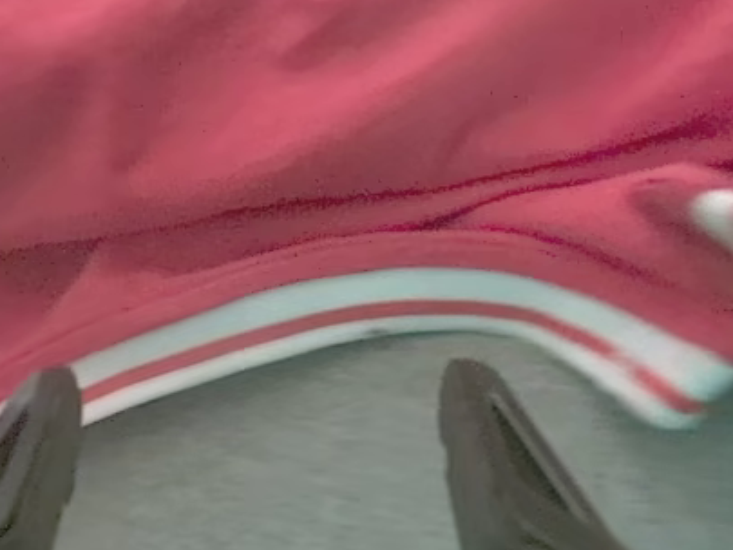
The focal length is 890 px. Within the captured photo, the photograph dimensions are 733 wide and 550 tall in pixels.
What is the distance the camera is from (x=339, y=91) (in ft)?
0.590

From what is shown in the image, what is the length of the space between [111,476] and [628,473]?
0.105 meters

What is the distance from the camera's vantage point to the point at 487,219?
19.1cm

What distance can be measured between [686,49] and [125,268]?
0.122 metres

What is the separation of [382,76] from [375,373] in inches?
2.45

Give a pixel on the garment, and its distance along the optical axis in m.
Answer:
(261, 69), 0.180 m

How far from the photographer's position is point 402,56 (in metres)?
0.180

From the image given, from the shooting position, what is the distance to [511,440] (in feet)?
0.313

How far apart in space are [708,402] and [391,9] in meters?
0.100

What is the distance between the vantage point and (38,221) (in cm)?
17.8

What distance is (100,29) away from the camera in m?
0.166

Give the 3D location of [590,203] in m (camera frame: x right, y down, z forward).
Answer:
(0.043, -0.014, 0.181)

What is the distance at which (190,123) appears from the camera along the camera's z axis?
17.7 cm

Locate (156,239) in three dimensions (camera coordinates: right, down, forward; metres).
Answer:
(-0.045, -0.008, 0.188)

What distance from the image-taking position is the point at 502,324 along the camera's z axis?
0.196 m
